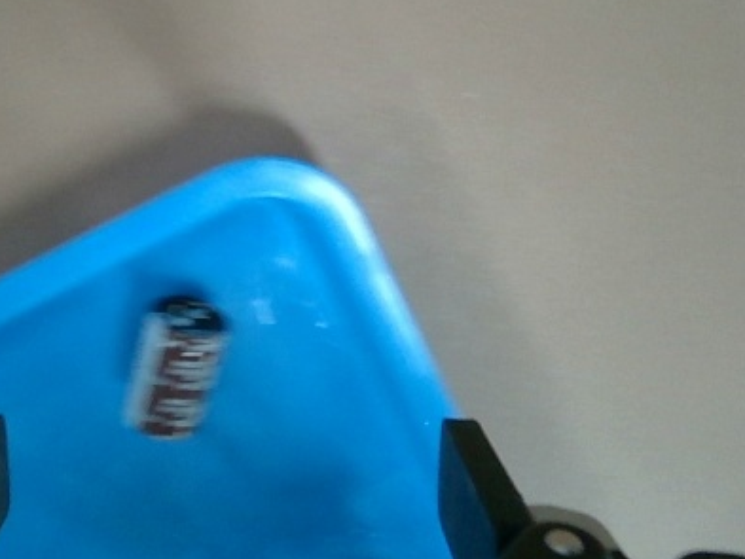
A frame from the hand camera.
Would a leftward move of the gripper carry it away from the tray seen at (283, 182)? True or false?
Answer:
True
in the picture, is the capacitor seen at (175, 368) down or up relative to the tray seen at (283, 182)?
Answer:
down
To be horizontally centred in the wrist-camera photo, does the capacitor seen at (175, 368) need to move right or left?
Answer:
right
